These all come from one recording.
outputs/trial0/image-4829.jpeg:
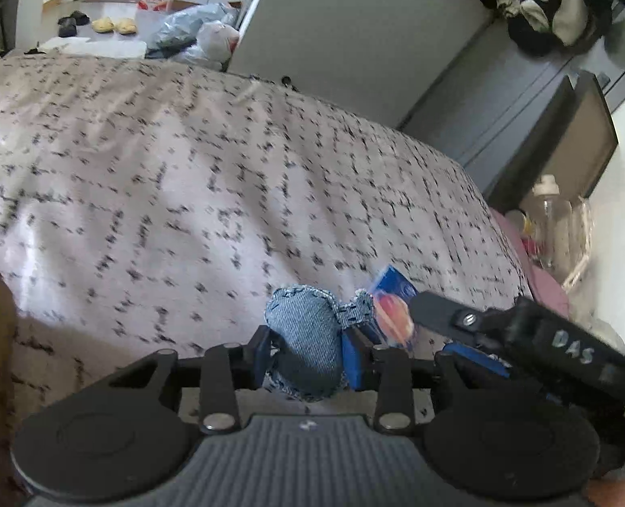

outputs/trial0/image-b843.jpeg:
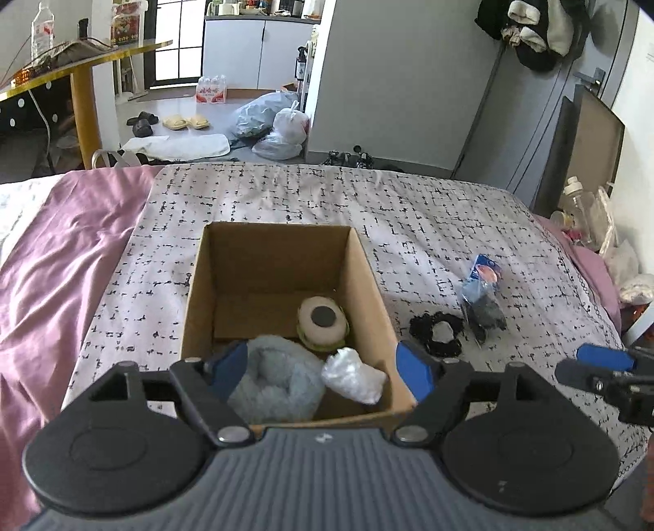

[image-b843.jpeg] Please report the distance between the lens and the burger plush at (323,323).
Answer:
29.2 centimeters
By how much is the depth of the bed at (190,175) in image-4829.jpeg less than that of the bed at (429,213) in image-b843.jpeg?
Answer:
34.3 centimeters
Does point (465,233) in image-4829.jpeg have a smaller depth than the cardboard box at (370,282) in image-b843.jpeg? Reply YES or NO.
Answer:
NO
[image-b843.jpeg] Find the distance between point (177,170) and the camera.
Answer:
51.4 centimeters
